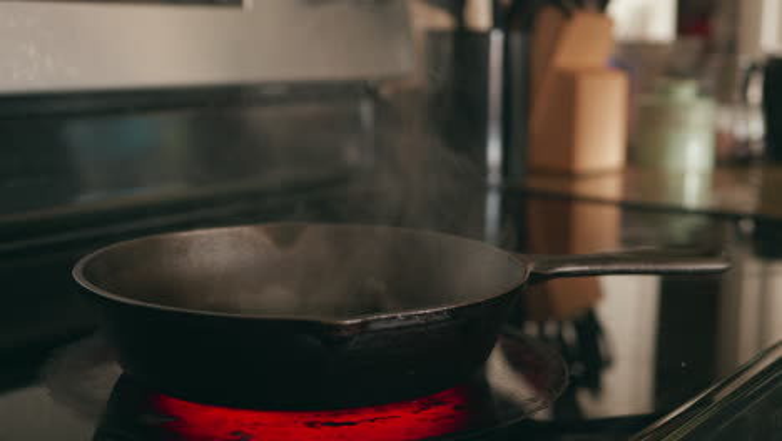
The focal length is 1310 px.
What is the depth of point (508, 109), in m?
1.707
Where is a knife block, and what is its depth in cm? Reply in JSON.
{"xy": [575, 96], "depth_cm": 180.2}
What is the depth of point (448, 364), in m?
0.768
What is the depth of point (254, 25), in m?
1.236
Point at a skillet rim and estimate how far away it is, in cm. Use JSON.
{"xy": [306, 319], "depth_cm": 70.6}
